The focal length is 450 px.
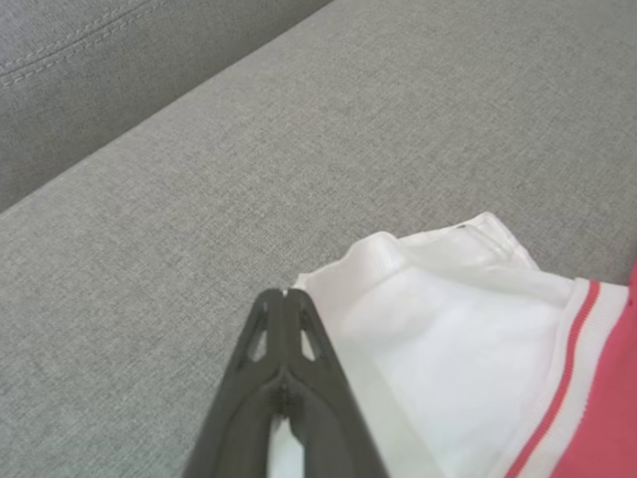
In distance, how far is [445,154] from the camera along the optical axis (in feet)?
0.713

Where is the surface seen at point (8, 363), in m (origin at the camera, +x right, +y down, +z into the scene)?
(-0.107, 0.043, 0.142)

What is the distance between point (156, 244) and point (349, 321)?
82 millimetres

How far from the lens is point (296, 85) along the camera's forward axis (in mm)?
229

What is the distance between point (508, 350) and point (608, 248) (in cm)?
8.9

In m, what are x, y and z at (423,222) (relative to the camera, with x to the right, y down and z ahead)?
(0.044, -0.007, 0.196)

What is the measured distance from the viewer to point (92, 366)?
146 millimetres

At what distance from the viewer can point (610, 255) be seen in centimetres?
20.7

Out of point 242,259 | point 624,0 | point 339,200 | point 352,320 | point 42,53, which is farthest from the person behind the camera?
point 624,0

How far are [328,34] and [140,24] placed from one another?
0.129m

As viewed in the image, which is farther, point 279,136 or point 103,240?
point 279,136

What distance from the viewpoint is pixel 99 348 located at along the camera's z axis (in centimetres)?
14.9

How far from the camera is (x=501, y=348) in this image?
0.158 meters

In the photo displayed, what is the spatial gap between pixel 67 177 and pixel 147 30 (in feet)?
0.485

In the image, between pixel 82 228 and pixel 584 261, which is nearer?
pixel 82 228

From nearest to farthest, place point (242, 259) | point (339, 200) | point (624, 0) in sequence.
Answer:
point (242, 259), point (339, 200), point (624, 0)

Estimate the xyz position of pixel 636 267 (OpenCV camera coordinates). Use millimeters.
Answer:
(135, 12, 197)

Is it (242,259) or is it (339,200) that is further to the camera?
(339,200)

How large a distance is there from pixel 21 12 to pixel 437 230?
261 mm

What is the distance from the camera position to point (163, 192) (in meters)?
0.188

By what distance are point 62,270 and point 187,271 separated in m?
0.048

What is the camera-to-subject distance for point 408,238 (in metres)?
0.178

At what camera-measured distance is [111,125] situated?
29.0 centimetres
